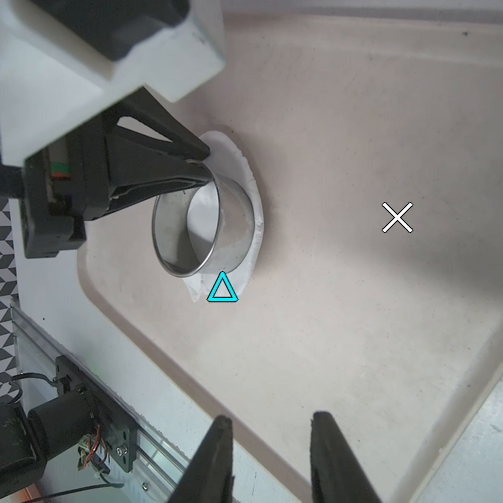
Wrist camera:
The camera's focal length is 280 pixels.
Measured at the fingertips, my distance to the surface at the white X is 11 centimetres.
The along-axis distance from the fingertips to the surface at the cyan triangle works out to 11 centimetres.
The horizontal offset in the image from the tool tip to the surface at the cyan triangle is 2 centimetres left.
